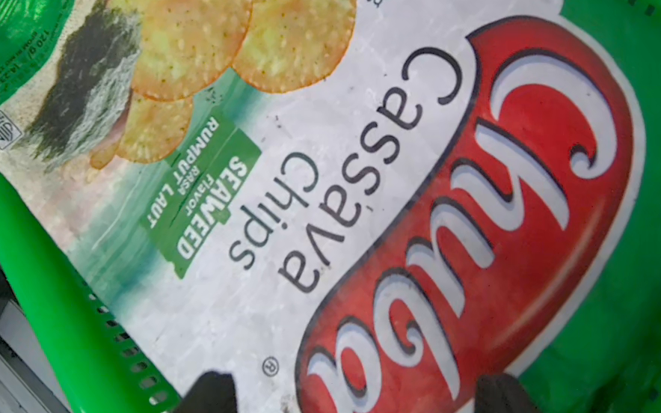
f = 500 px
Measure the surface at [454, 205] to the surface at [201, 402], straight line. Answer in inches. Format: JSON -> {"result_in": 3.7}
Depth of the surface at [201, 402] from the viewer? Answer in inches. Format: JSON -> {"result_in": 3.5}
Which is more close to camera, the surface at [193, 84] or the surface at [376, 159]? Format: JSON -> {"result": "surface at [376, 159]"}
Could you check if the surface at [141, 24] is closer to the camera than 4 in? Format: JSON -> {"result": false}
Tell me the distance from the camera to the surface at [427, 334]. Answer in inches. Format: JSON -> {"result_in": 6.2}
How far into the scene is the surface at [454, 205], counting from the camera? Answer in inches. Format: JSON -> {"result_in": 6.1}
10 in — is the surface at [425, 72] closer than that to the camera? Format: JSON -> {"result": true}
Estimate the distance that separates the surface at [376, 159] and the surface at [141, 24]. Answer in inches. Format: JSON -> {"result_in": 4.5}
